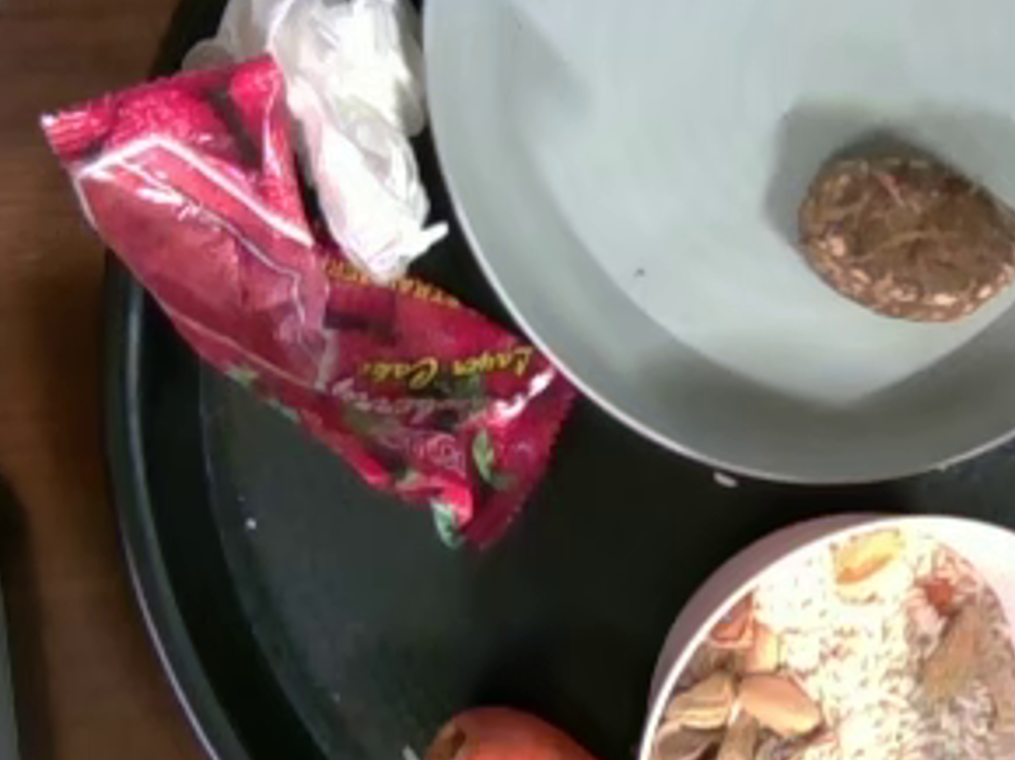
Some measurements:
Input: With columns numbered from the left edge, is the column shift that would bring the white tissue wad to the centre positive or negative?
Output: positive
Input: To protect a centred gripper from the white tissue wad, on which side should a bumper pad go, right or left?
Output: left
